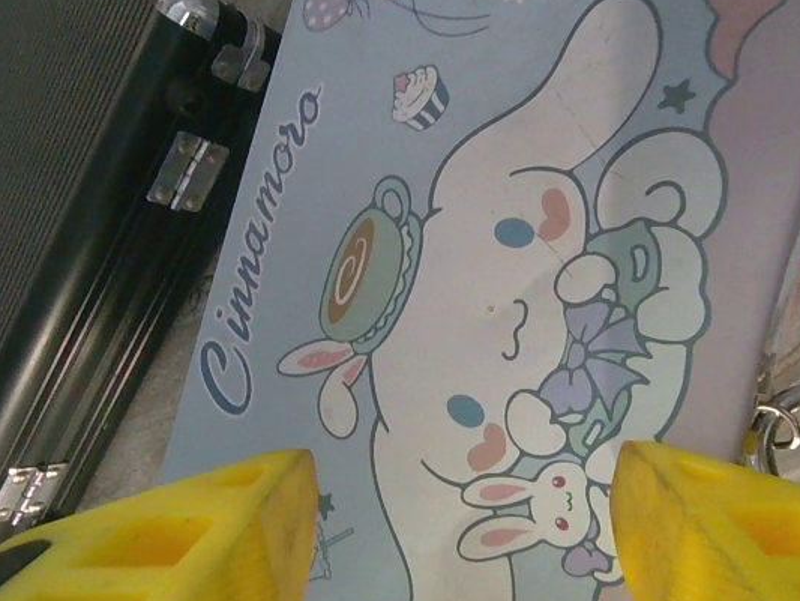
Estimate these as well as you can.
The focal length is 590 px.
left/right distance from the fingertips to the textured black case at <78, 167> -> That's 14.5 cm to the left.
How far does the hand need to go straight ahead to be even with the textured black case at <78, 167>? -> Close to 14.3 cm.
